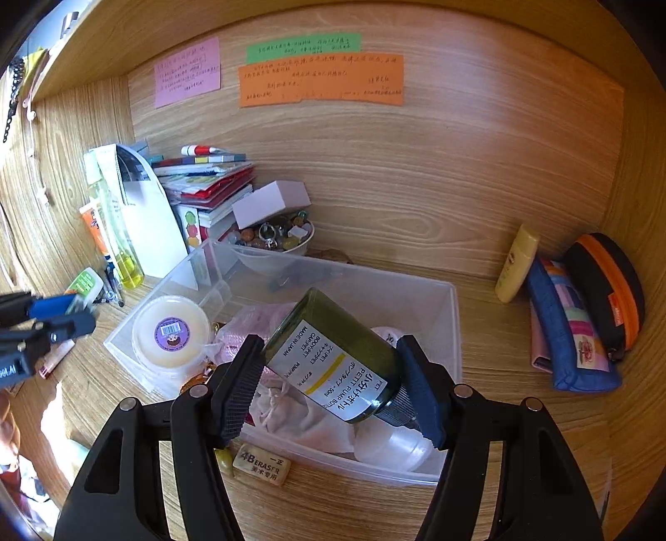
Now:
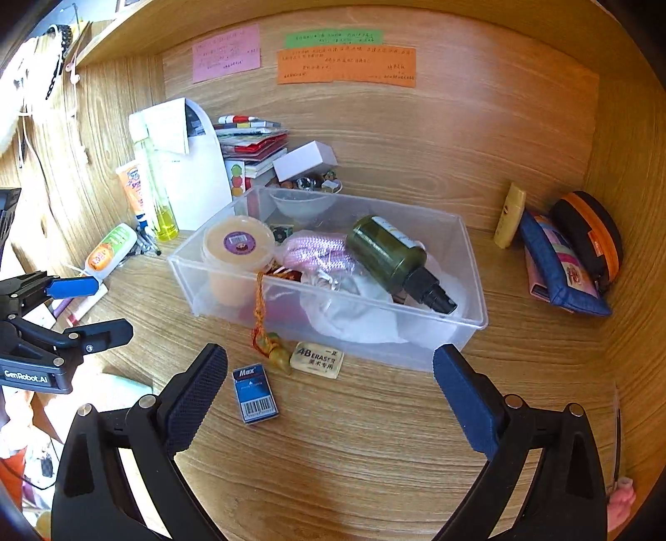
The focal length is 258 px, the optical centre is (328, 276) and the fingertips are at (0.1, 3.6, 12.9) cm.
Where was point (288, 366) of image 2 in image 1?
[230, 469]
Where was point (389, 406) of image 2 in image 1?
[337, 519]
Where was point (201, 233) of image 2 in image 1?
[133, 318]
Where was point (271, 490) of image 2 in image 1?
out of view
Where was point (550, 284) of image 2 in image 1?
[556, 363]
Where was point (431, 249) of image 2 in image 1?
[411, 323]
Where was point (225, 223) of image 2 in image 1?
[159, 305]
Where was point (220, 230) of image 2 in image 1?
[152, 316]
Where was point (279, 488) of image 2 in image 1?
out of view
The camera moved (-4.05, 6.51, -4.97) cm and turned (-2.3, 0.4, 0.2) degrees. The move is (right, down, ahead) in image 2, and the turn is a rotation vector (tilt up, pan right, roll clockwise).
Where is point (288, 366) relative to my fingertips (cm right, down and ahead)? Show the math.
Match in image 1: (230, 469)
Lens distortion: too large to triangulate
Estimated depth ~ 19.6 cm
Right of the camera ~ -3.3 cm
Down from the camera ~ 7.2 cm
Offset = (right, down, depth) - fingertips = (-3.3, 7.2, 19.6) - (0.1, 3.6, 12.9) = (-3.4, 3.6, 6.7) cm
Would closing now pinch that exact spot? no
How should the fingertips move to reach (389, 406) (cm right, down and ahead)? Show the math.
Match in image 1: (337, 519)
Lens distortion: too large to triangulate
Estimated depth ~ 17.5 cm
Right of the camera ~ 4.6 cm
Down from the camera ~ 9.9 cm
Offset = (right, down, depth) - fingertips = (4.6, 9.9, 17.5) - (0.1, 3.6, 12.9) = (4.5, 6.3, 4.6) cm
Would closing now pinch that exact spot? no
